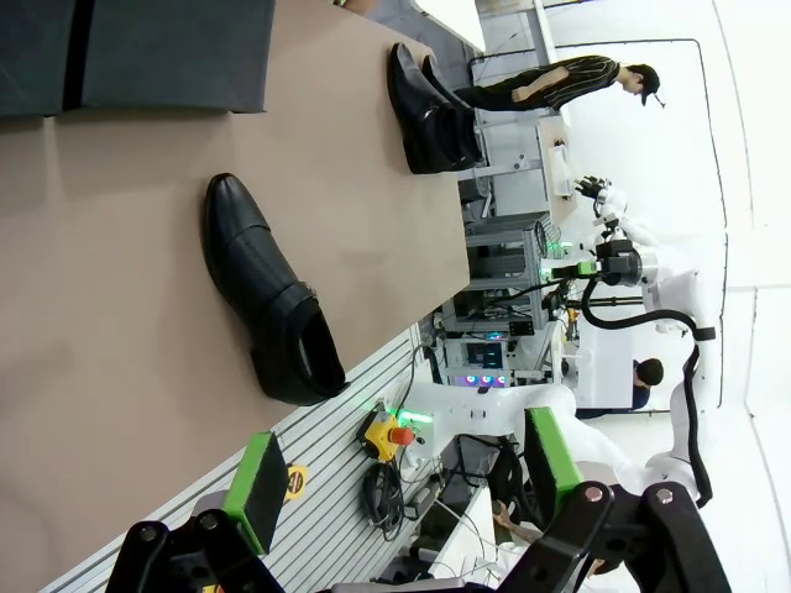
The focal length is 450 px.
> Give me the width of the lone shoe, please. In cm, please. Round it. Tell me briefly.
I'd say 8 centimeters.
